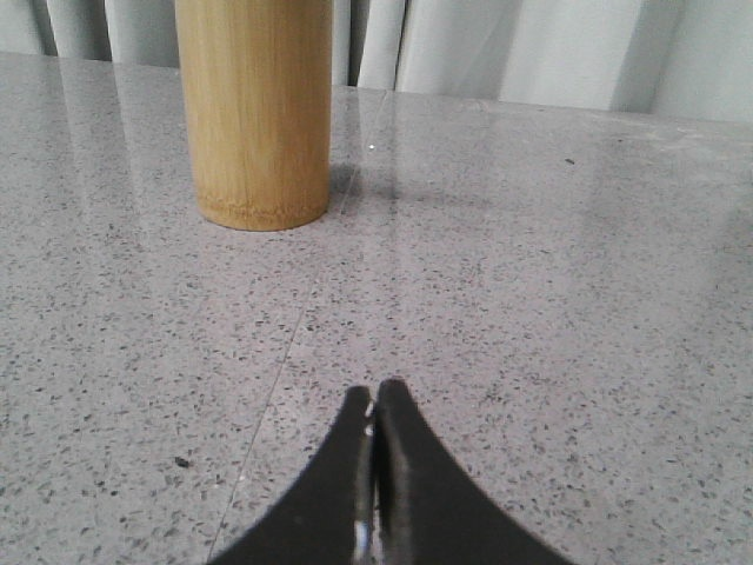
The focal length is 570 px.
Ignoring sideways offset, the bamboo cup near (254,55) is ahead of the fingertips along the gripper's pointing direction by 19.7 centimeters.
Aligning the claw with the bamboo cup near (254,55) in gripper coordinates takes 5.8 centimeters to the left and 7.0 centimeters up.
